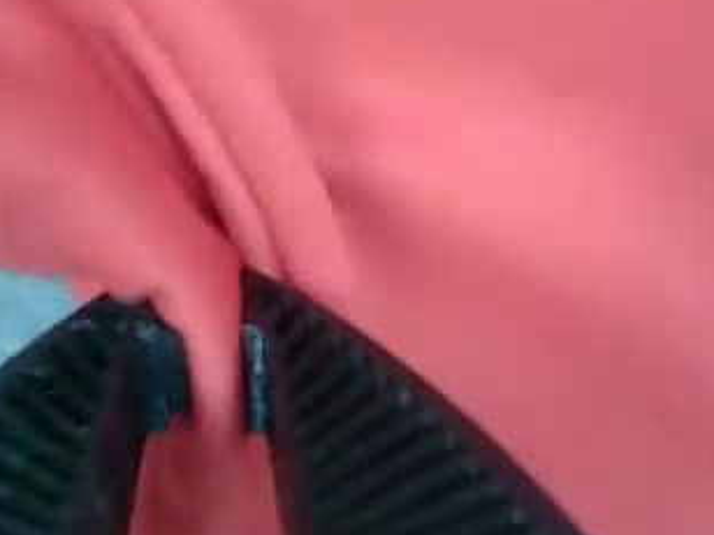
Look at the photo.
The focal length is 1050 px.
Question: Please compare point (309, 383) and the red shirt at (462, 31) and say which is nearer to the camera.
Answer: point (309, 383)

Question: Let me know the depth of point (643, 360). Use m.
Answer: approximately 0.151 m

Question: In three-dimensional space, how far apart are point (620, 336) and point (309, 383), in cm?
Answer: approximately 5.4 cm

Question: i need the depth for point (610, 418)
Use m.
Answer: approximately 0.154 m

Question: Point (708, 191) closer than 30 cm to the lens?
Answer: yes

